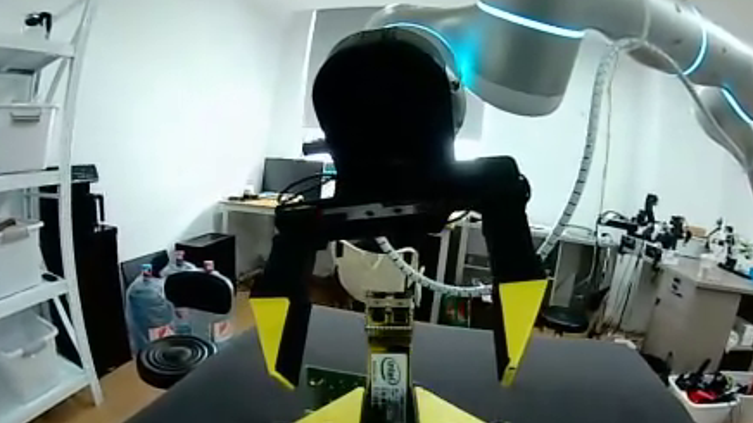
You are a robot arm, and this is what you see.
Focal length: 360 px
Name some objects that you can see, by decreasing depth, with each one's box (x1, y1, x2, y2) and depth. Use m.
1. black computer monitor: [261, 157, 325, 200], 3.150 m
2. black stool: [537, 306, 589, 335], 1.806 m
3. black office chair: [136, 271, 235, 390], 0.996 m

